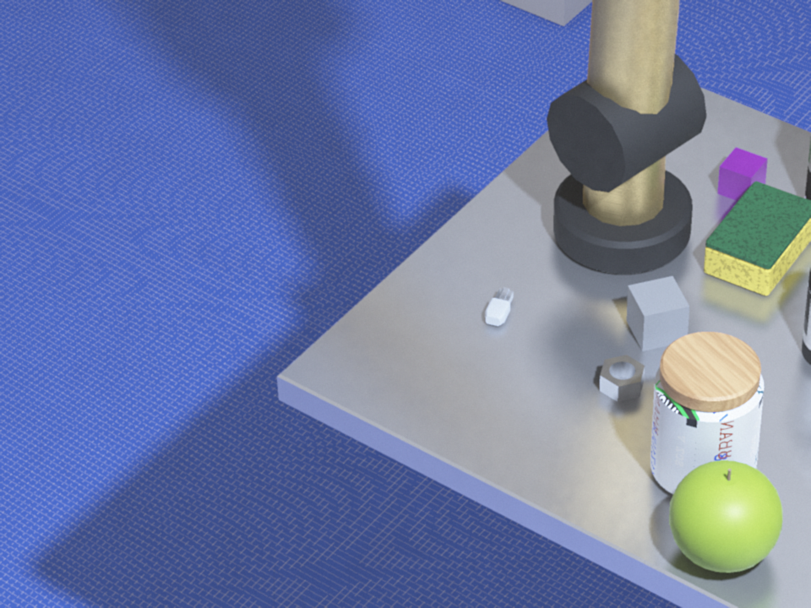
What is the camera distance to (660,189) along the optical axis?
217.1 centimetres

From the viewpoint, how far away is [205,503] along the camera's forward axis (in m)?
2.915

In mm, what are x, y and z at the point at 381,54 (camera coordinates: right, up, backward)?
(-32, 331, -3513)

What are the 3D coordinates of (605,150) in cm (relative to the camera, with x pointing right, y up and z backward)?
(15.8, 12.2, -210.4)

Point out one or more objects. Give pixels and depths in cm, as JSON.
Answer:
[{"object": "plug", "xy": [499, 307], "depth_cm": 214.1}, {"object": "nut", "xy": [622, 370], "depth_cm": 208.9}]

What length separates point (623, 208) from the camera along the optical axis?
2.163 metres

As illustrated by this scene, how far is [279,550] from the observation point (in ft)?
9.389

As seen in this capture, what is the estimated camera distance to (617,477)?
2013mm

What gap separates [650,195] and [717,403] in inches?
11.54

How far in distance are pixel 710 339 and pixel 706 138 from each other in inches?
15.47

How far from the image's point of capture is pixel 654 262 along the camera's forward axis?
2.177 metres

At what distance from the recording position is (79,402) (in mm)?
3038

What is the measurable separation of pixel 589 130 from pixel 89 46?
5.109 ft

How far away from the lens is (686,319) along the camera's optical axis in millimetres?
2106

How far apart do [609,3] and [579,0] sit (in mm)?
1533

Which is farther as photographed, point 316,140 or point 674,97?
point 316,140

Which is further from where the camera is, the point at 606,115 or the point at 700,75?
the point at 700,75

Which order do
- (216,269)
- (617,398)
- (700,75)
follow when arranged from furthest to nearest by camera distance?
1. (700,75)
2. (216,269)
3. (617,398)
